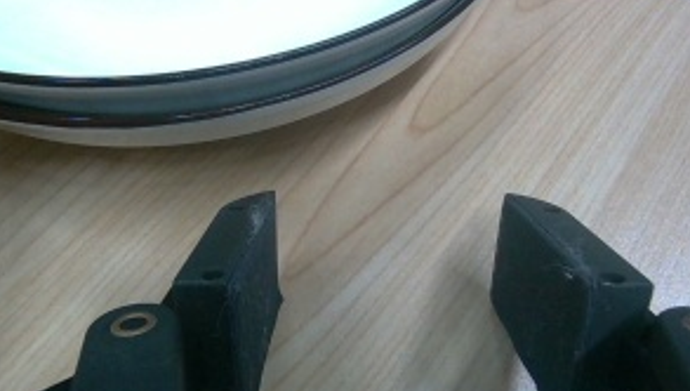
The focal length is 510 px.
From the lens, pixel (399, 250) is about 11.3 centimetres away.
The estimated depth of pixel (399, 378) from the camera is 9.8 centimetres.
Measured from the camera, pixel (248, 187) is 12.2 centimetres away.
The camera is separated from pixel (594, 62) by 14.5 centimetres.
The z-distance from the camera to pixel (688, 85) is 14.1 centimetres.
